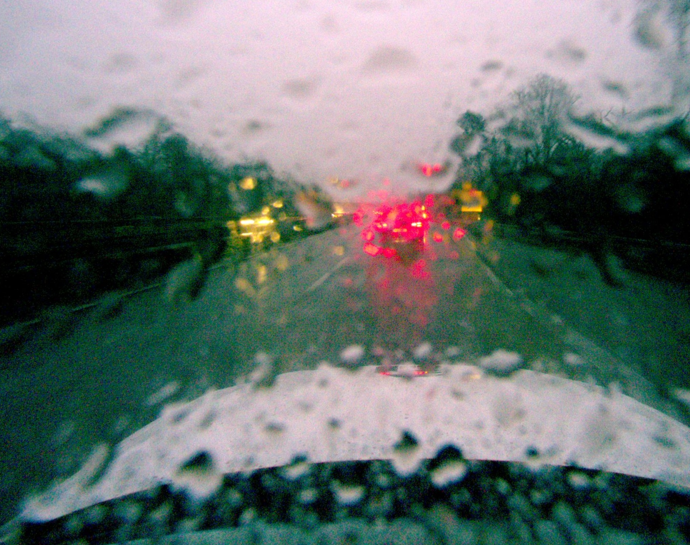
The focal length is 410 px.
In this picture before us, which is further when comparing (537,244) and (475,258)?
(475,258)

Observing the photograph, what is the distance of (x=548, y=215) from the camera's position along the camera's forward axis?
28.2 meters

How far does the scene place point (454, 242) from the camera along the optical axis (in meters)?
44.0

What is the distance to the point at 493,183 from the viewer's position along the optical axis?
138 feet

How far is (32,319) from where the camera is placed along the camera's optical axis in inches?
270

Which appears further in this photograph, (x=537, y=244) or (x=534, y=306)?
(x=537, y=244)

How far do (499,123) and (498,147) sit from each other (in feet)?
8.35

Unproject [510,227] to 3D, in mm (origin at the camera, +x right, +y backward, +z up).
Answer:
(18016, -42020, 4605)

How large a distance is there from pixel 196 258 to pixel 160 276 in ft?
8.60

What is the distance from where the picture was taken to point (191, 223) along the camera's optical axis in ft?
52.1

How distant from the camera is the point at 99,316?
6.84 m

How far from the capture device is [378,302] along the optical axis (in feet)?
22.8

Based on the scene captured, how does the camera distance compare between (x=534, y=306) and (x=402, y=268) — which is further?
(x=402, y=268)

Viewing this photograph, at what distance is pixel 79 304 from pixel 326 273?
484 cm

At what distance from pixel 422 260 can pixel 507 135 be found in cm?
3283

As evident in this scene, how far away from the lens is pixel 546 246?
16040mm

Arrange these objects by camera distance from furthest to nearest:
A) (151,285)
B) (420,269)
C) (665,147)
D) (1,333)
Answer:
(665,147) → (420,269) → (151,285) → (1,333)

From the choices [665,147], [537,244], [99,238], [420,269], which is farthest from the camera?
[665,147]

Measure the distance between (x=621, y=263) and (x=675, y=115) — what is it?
66.4 feet

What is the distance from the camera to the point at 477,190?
42.6m

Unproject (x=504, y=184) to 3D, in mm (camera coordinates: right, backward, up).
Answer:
(17289, -41484, 9220)

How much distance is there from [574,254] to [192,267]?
12.2 metres

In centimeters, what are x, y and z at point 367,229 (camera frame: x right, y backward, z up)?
(88, -1421, 148)
